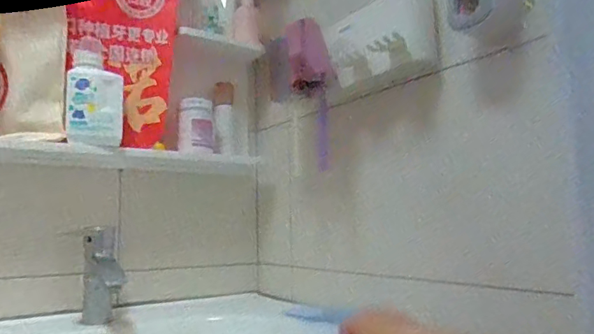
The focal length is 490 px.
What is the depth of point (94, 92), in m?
0.781
